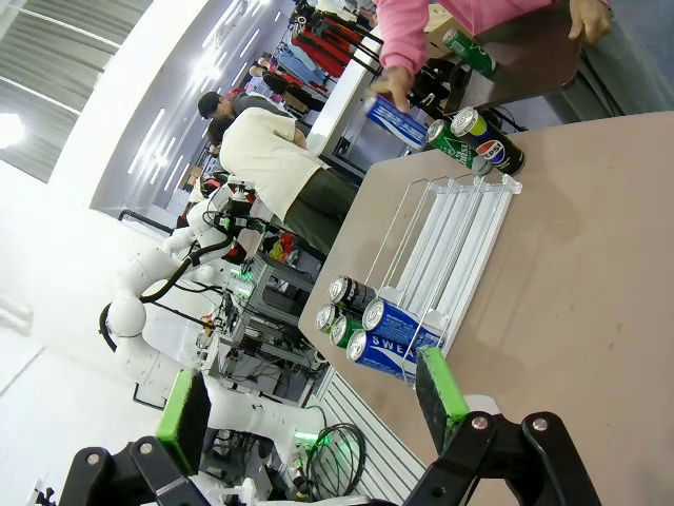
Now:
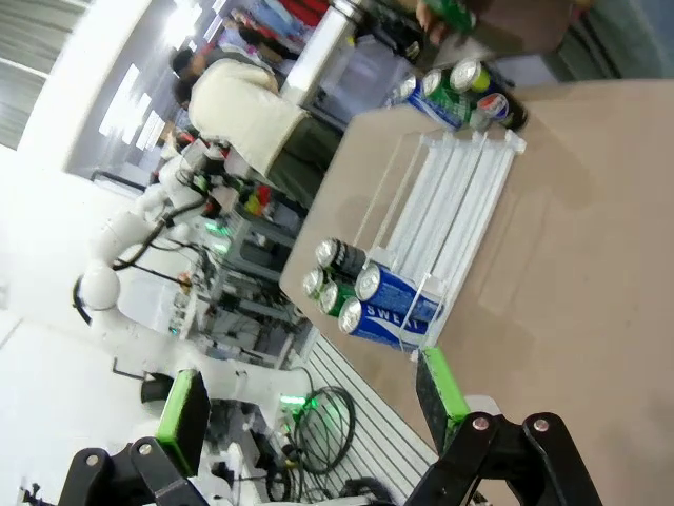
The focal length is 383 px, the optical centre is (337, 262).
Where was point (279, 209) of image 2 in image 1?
[302, 256]
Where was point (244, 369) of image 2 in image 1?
[261, 403]
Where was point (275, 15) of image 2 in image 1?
[298, 62]
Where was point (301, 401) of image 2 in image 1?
[315, 437]
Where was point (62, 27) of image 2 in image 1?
[95, 66]
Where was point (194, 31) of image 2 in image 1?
[219, 75]
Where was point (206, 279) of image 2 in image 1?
[229, 322]
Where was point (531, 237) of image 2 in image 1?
[525, 272]
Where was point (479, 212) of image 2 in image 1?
[479, 251]
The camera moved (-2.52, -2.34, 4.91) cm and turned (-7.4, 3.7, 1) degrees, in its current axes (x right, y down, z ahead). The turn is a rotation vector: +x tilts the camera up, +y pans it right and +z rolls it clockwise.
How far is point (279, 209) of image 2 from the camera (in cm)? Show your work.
In image 1: (302, 256)
Lens distortion: small
With the camera's turn undone = (302, 256) rotated by (7.4, -3.7, -1) degrees = (276, 207)
Disparity in x = 276 − 279 = -3 px, too small to triangulate
Depth ≈ 386.4 cm
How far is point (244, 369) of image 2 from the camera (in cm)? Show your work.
In image 1: (261, 403)
Lens distortion: too large to triangulate
Depth ≈ 99.2 cm
